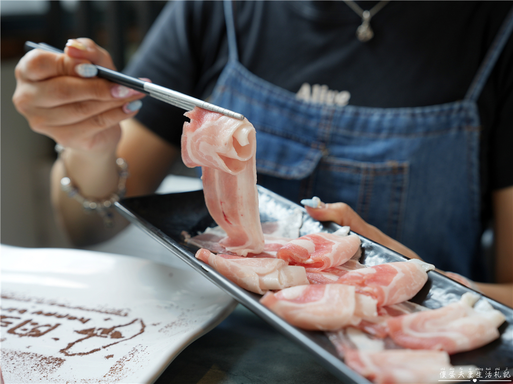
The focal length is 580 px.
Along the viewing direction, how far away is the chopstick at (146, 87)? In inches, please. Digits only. 16.3
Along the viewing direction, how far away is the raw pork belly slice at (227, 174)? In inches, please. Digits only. 15.9
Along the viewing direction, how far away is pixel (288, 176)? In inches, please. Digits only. 21.5
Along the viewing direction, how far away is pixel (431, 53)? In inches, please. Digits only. 20.9
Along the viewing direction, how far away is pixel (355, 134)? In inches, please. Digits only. 20.9
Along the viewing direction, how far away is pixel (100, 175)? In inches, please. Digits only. 22.5
